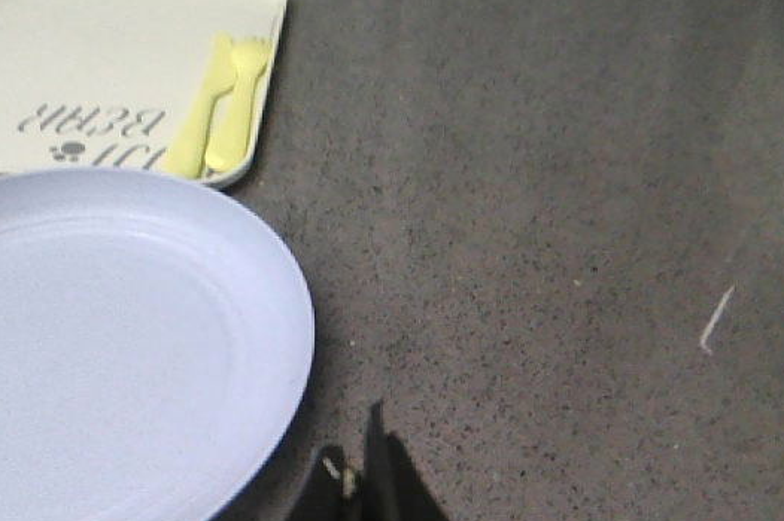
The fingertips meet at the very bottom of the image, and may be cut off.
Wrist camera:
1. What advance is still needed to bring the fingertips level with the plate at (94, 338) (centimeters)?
around 21.3 cm
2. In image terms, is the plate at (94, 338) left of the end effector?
yes
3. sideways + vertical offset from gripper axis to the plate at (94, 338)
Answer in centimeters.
left by 12.1 cm, down by 6.6 cm
